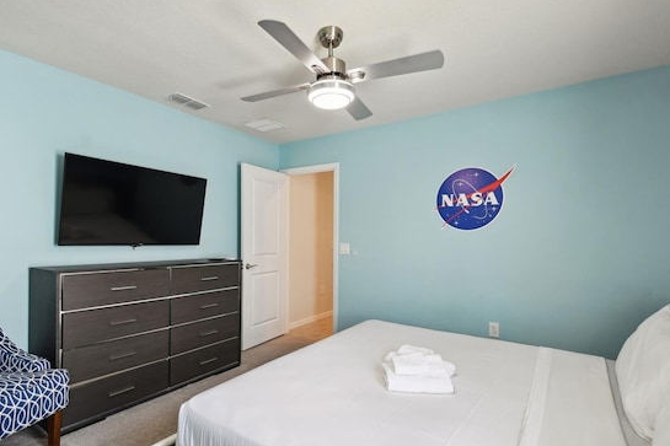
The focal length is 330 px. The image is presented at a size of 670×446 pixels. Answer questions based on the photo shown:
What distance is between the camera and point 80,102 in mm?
2639

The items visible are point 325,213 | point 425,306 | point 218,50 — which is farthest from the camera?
point 325,213

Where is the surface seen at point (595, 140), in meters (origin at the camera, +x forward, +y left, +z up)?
(2.63, -2.02, 0.63)

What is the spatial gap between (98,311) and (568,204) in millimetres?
3636

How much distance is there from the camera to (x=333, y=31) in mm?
1961

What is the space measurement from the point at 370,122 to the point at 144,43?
84.3 inches

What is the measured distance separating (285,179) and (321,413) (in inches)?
133

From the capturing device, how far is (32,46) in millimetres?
2218

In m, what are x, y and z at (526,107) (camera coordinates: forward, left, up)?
(2.91, -1.64, 0.98)

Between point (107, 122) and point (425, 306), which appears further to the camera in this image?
point (425, 306)

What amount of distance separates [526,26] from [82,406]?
3654mm

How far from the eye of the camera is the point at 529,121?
290 centimetres

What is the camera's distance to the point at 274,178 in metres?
4.22

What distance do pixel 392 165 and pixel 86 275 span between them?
2.83 metres

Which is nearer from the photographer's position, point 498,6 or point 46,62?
point 498,6

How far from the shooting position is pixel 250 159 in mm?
4068

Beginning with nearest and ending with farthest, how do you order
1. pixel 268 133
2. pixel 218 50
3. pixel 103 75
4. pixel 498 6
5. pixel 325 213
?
pixel 498 6
pixel 218 50
pixel 103 75
pixel 268 133
pixel 325 213

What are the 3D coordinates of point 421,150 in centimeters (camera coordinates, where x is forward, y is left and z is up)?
(343, -87, 73)

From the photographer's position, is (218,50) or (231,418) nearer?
(231,418)

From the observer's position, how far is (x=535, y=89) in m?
2.80

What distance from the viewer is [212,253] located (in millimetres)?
3629

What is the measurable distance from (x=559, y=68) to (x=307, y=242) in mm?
3723

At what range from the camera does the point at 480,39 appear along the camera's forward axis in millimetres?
2100
